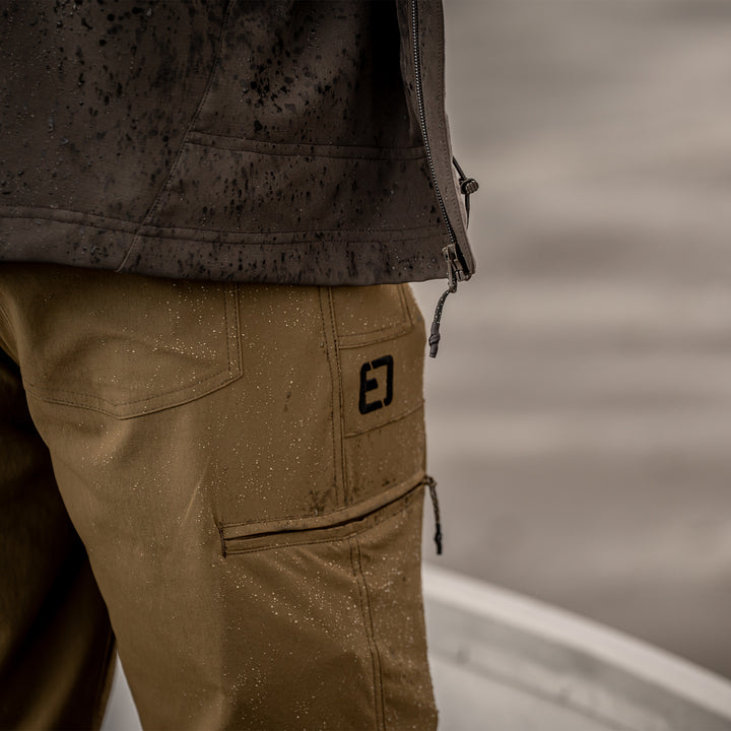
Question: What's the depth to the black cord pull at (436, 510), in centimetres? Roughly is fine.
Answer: 91

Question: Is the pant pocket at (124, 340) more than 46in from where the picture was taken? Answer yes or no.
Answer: No.

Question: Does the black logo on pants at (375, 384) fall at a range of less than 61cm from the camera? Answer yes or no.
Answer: No.

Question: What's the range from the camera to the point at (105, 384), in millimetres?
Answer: 766

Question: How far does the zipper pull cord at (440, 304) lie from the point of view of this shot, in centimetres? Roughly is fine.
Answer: 80

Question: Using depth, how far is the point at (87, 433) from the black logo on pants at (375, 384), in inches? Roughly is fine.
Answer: 7

